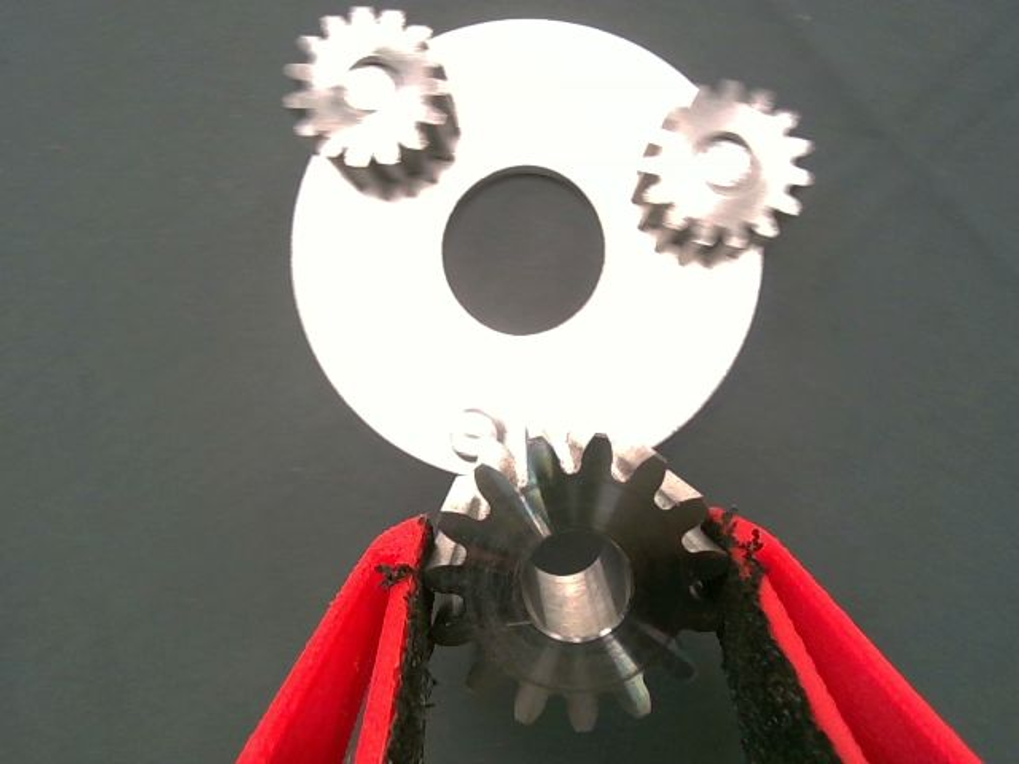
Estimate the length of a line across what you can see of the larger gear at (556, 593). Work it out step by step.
Actual size ≈ 4.0 cm
Endpoints: (477, 675), (673, 475)
Size in the image = √((673 − 477)² + (675 − 475)²) = 280 px
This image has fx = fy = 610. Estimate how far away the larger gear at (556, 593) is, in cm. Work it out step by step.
Distance = focal length × actual size ÷ size in the image = 610 × 4.0 ÷ 280 = 8.7 cm
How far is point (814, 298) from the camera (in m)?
0.191
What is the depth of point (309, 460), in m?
0.194
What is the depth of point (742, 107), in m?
0.158
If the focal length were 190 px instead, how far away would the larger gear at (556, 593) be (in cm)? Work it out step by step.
Distance = focal length × actual size ÷ size in the image = 190 × 4.0 ÷ 280 = 2.7 cm
